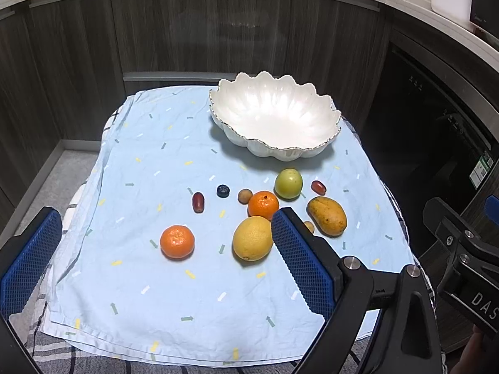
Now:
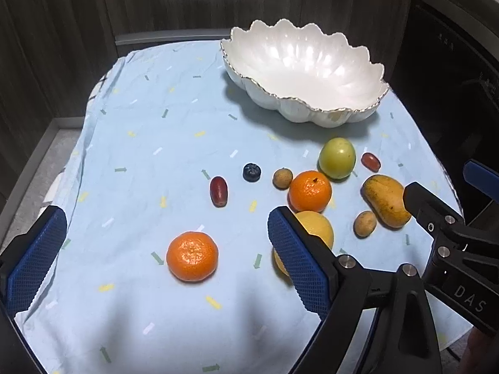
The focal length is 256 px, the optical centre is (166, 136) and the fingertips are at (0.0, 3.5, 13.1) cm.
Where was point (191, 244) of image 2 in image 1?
[176, 231]
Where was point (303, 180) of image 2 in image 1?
[258, 197]
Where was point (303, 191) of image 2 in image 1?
[257, 204]
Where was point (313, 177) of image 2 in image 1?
[264, 195]
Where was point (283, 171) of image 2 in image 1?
[245, 191]
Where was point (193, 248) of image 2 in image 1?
[178, 234]
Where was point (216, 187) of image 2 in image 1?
[196, 199]
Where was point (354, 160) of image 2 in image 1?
[301, 185]
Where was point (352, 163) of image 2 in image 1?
[299, 187]
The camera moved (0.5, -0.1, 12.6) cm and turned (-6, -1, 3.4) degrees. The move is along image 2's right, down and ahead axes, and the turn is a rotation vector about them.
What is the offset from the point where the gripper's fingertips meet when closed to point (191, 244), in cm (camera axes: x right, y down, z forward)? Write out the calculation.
In image 1: (176, 231)
Lens distortion: small
Without the rotation = (176, 231) rotated by (6, 1, -3.4) degrees = (185, 201)
Parallax in y = 201 - 244 = -43 px
Pixels from centre = 201 - 136 = 65 px
Depth = (focal length × move down - pixels from centre × move ahead) / parallax = (256 × (-0.1) - 65 × 12.6) / (-43) = (-25.6 - 819) / (-43) = -844.6 / (-43) = 19.6 cm
Right of the camera ≈ 2.1 cm
Down from the camera ≈ 8.9 cm
Offset = (right, down, depth) - fingertips = (2.1, 8.9, 19.6) - (0.0, 3.5, 13.1) = (2.1, 5.4, 6.5) cm
Between the fingers? no
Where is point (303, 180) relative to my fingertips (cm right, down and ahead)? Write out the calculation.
In image 1: (258, 197)
Lens distortion: too large to triangulate
Depth by eye ≈ 23.0 cm
Right of the camera ≈ 14.0 cm
Down from the camera ≈ 4.5 cm
Offset = (right, down, depth) - fingertips = (14.0, 4.5, 23.0) - (0.0, 3.5, 13.1) = (14.0, 1.0, 9.9) cm
Between the fingers? no
